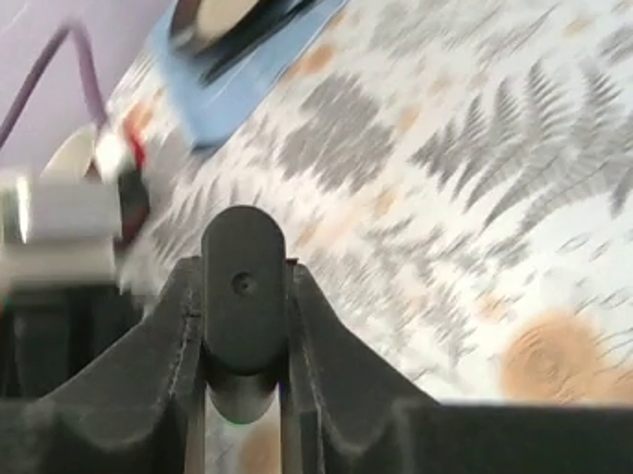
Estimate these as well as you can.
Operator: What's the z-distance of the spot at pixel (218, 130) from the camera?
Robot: Roughly 24.6 inches.
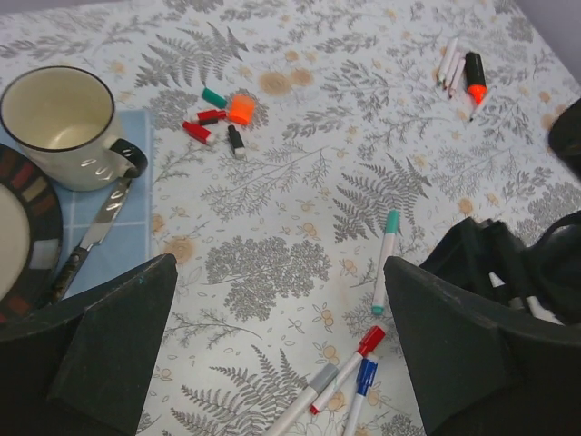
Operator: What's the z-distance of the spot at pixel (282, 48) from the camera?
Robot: Roughly 19.2 inches.
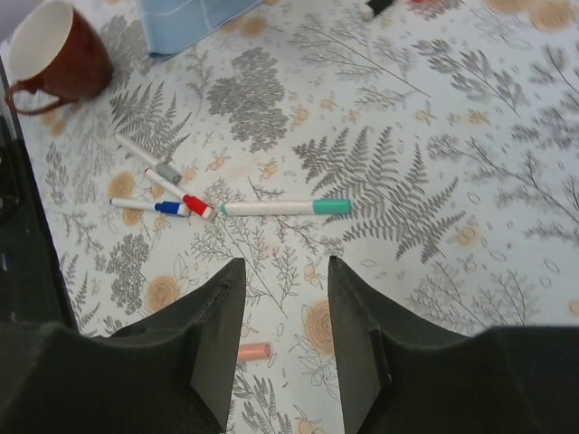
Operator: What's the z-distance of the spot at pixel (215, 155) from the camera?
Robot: Roughly 14.5 inches.
